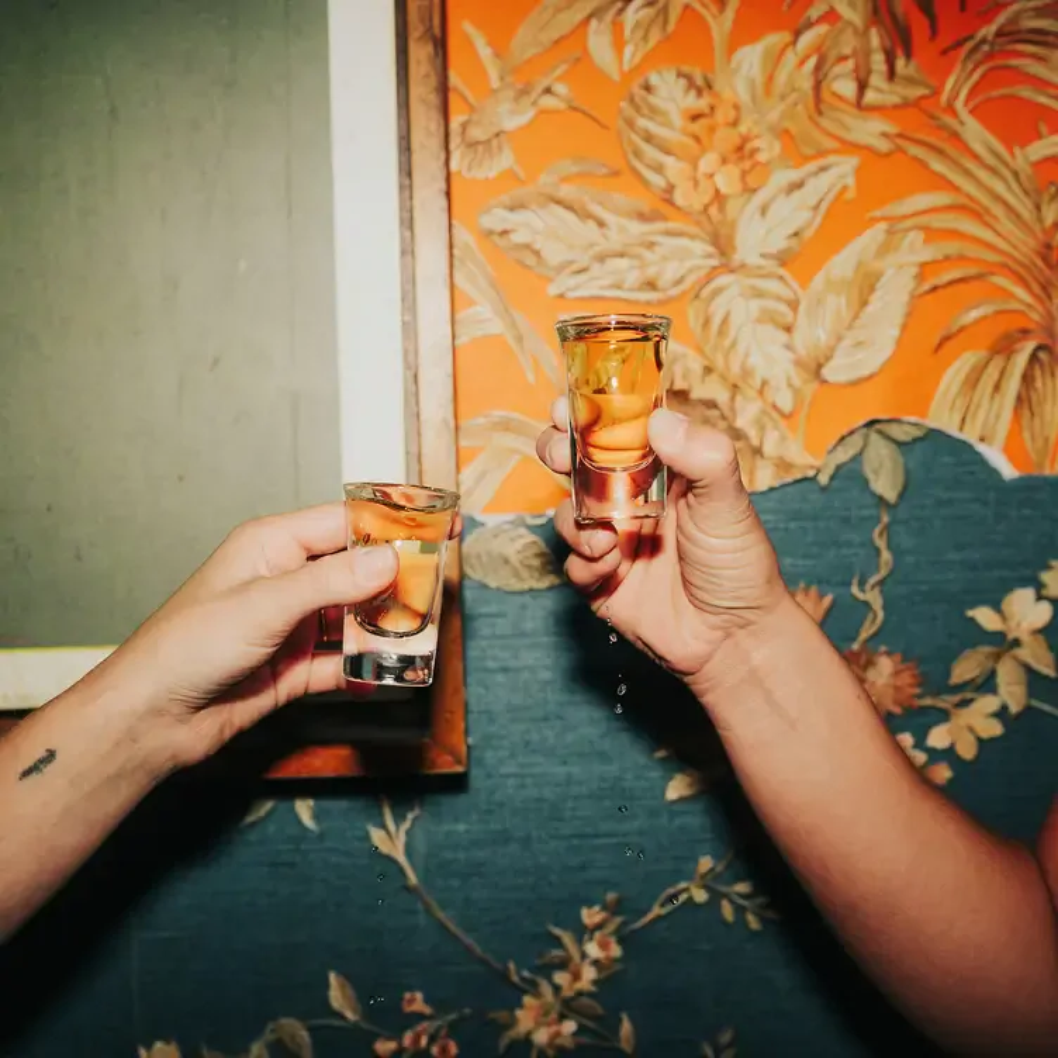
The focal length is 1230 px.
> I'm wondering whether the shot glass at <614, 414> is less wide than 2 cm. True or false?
False
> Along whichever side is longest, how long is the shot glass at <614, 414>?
9.8 cm.
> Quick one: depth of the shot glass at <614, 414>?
I'd estimate 58.2 cm.
